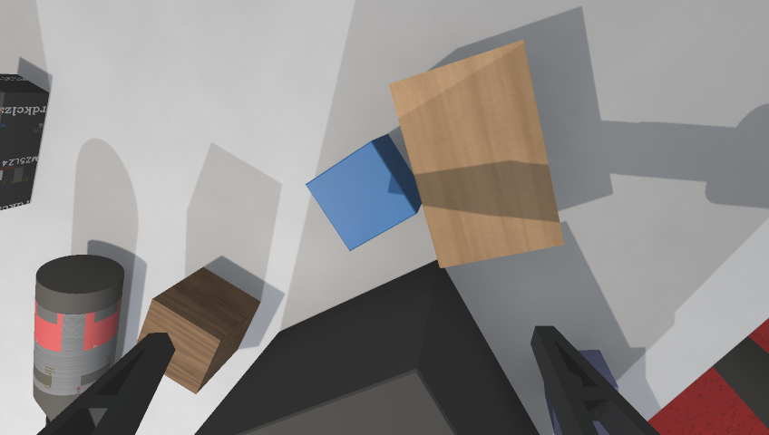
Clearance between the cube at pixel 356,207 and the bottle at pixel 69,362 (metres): 0.158
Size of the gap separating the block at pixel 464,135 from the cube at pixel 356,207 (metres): 0.004
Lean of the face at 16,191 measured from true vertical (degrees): 0
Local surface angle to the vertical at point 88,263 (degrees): 0
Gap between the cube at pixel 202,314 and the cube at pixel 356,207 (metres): 0.091
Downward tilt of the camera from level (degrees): 70
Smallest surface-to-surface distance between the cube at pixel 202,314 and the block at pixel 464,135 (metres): 0.127
